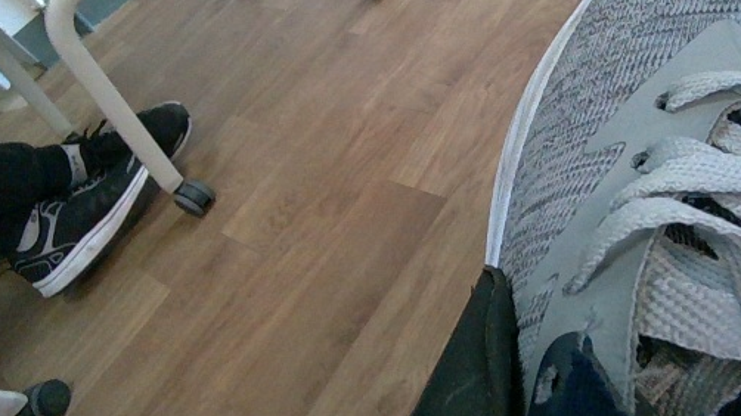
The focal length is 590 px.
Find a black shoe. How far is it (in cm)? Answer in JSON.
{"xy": [76, 230], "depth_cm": 91.9}
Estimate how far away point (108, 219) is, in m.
0.932
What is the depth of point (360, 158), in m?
0.896
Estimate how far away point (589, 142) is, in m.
0.105
